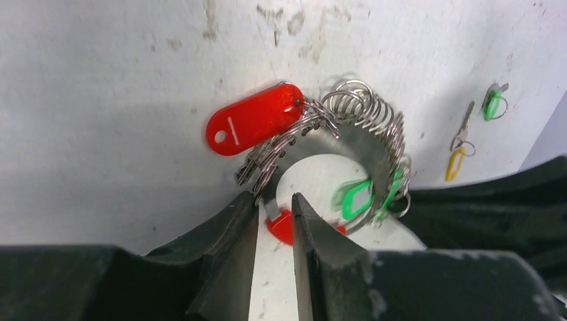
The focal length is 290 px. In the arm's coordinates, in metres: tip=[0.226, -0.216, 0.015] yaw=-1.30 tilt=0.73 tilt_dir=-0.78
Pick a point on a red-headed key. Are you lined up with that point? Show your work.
Red-headed key: pixel (259, 117)
Where the gripper would land if lowered vertically: (264, 190)
Gap right in the image: about -0.004 m
Gap up in the image: about 0.044 m
Image right, in the arm's axes = (cos(yaw), sin(yaw)) = (cos(-1.30), sin(-1.30)) = (0.267, -0.964)
Image up, in the arm's axes = (-sin(yaw), cos(yaw)) = (0.964, 0.267)
Move = gap right * image right + gap up * image up = -0.004 * (0.267, -0.964) + 0.044 * (0.964, 0.267) = (0.041, 0.016) m
New position = tip + move = (0.226, -0.216) + (0.041, 0.016) = (0.267, -0.200) m
Distance to move = sqrt(0.041^2 + 0.016^2) = 0.044 m
Lined up (within 0.02 m)? 0.044 >= 0.02, so no
